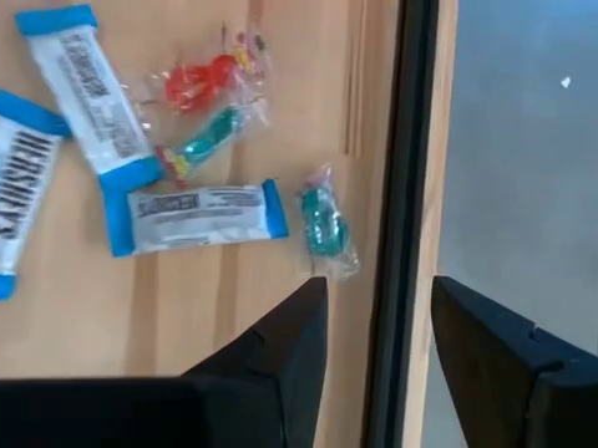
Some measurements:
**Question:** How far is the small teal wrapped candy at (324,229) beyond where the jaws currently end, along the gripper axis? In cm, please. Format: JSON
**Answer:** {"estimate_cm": 12.8}

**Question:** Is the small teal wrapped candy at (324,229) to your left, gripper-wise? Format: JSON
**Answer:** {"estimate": true}

